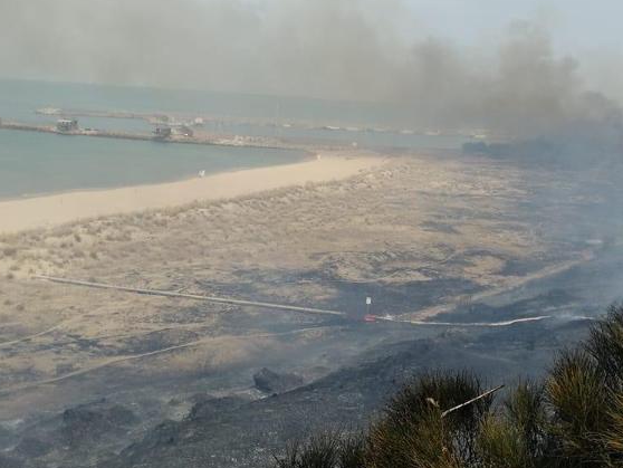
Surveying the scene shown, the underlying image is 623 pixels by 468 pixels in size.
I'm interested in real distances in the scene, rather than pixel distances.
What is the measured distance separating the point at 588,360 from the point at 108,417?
39.4ft

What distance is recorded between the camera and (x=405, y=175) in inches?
2299

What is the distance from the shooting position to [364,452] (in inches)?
329

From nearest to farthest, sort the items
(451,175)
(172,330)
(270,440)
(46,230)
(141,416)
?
(270,440) → (141,416) → (172,330) → (46,230) → (451,175)

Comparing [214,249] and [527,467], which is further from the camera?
[214,249]

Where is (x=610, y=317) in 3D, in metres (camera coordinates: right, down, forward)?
(3.93, 1.12, 11.63)

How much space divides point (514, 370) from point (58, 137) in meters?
48.2

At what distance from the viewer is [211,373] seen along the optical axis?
22.7 m

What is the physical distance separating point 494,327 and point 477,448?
1885cm

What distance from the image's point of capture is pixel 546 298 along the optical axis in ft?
97.5

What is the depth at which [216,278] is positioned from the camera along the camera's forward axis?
3343 cm

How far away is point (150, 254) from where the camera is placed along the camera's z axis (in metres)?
36.0

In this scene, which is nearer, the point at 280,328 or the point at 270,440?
the point at 270,440

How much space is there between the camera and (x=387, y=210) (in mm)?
46868

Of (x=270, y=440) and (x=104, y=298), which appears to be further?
(x=104, y=298)

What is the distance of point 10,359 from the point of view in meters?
24.4

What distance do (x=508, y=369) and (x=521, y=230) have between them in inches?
1098

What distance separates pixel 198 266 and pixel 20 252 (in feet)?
20.1

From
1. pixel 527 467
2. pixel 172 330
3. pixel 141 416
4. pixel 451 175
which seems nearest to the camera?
pixel 527 467

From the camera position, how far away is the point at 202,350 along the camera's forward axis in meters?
24.8

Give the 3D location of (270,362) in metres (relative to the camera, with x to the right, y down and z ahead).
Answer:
(-0.99, 3.26, 23.69)

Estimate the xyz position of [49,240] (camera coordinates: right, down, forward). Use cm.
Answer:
(-961, 19, 3505)

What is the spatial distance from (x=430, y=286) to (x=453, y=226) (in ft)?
37.8
